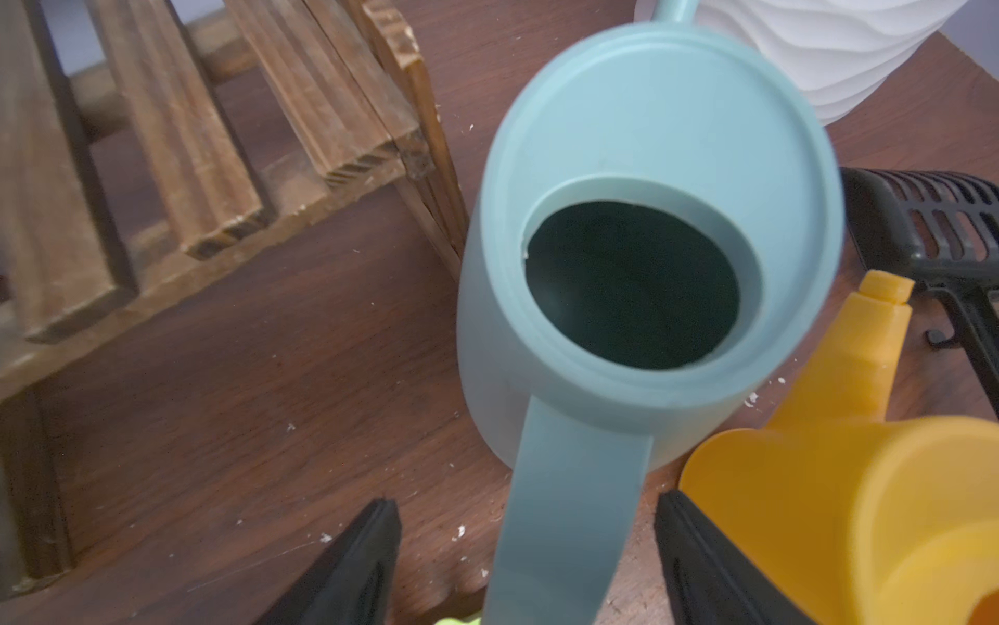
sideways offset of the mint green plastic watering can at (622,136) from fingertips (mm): right 26
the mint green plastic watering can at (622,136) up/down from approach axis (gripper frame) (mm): up 86
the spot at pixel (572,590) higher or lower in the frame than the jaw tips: lower
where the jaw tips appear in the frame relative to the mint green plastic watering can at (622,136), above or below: below
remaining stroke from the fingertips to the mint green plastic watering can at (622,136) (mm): 32
